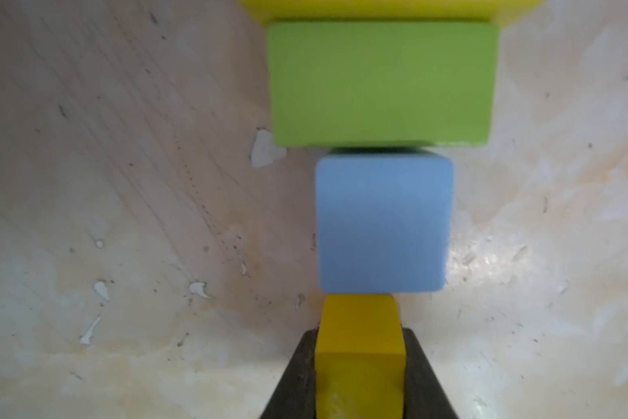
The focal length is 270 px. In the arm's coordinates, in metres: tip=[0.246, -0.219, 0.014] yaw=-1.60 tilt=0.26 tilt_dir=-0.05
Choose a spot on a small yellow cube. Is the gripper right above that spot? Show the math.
Small yellow cube: at (359, 351)
Where the gripper would land: (354, 345)
Error right in the picture ≈ 0.002 m
Error up in the picture ≈ 0.017 m (as if seen from straight overhead; perspective puts the point's pixel below the landing spot)
Picture right, in the arm's axes = (cos(yaw), sin(yaw)) = (cos(-1.60), sin(-1.60)) = (-0.029, -1.000)
Picture up, in the arm's axes = (-sin(yaw), cos(yaw)) = (1.000, -0.029)
Move = error right * picture right + error up * picture up = 0.002 * (-0.029, -1.000) + 0.017 * (1.000, -0.029) = (0.017, -0.002) m
Target = tip + move = (0.246, -0.219) + (0.017, -0.002) = (0.263, -0.221) m
Distance to move = sqrt(0.017^2 + (-0.002)^2) = 0.017 m
Lined up (within 0.02 m)? 0.017 < 0.02, so yes
